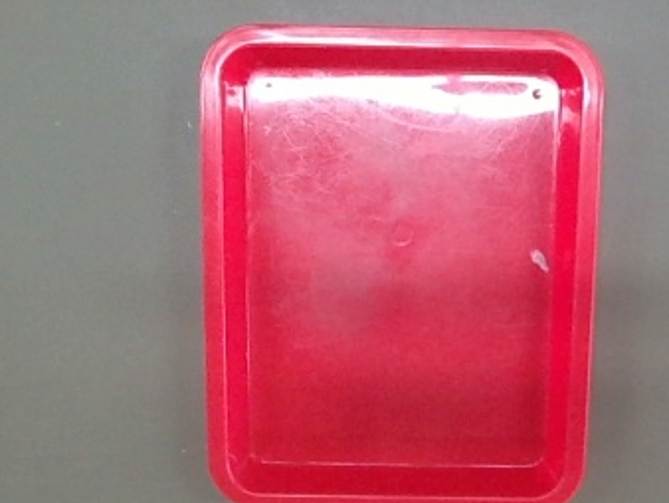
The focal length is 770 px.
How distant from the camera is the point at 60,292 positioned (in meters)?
0.581

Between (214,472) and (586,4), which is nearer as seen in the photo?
(586,4)

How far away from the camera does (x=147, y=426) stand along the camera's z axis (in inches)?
23.06

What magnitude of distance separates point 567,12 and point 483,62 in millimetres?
69

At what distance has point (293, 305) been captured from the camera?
560mm

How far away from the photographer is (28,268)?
0.581 meters

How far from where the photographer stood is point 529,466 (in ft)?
1.806

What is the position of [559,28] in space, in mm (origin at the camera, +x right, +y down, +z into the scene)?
(155, -154, 515)

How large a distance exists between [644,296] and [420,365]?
0.556 ft

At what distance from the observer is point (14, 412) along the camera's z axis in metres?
0.597

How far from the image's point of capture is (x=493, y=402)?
550mm

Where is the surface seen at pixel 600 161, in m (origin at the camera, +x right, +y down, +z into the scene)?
(0.187, -0.064, 0.522)

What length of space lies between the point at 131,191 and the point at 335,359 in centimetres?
18.8

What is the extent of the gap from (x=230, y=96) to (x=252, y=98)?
18 millimetres

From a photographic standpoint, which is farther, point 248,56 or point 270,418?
point 270,418

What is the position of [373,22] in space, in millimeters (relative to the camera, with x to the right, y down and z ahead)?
(27, -157, 530)

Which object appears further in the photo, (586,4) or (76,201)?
(76,201)

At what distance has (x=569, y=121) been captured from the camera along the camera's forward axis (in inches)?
20.11

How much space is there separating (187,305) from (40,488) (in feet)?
0.597

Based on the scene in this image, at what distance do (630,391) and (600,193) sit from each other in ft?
0.485

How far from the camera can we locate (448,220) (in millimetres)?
538
